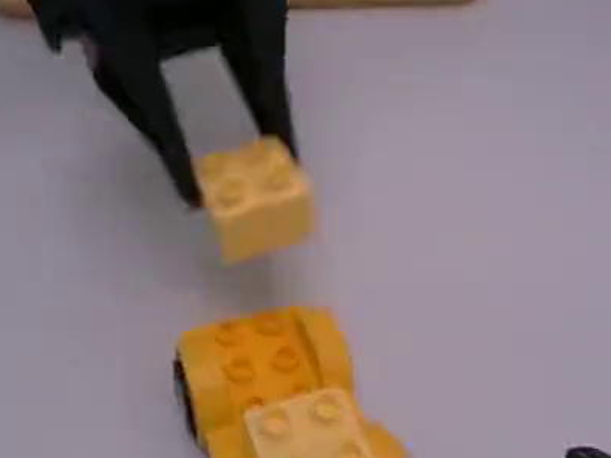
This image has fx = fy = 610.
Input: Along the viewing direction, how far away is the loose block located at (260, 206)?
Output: 7.4 in
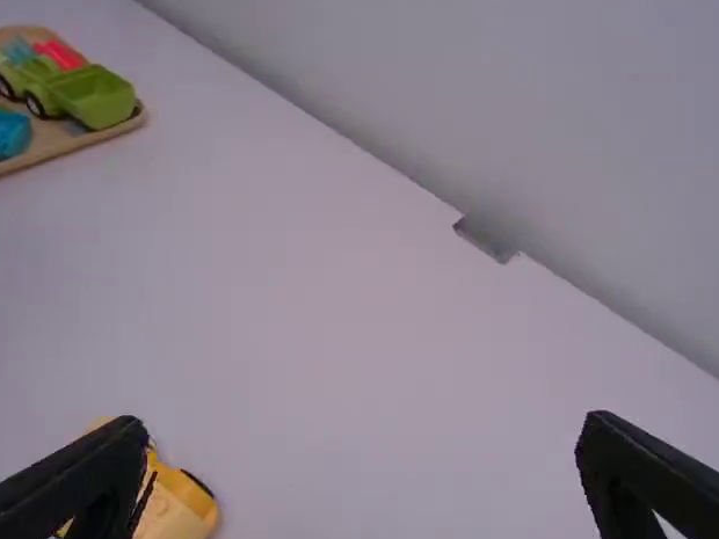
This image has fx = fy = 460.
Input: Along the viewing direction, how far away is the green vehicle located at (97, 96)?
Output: 17.8 in
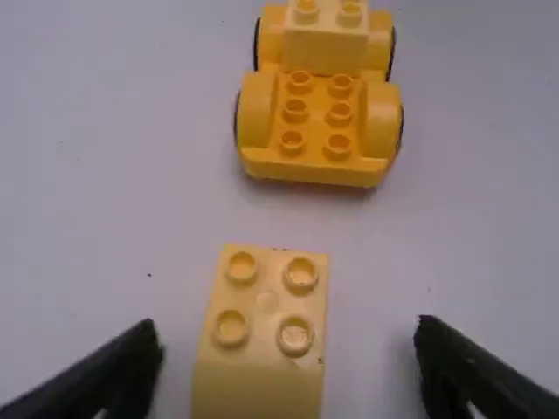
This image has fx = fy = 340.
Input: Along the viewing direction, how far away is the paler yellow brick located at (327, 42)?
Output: 5.1 in
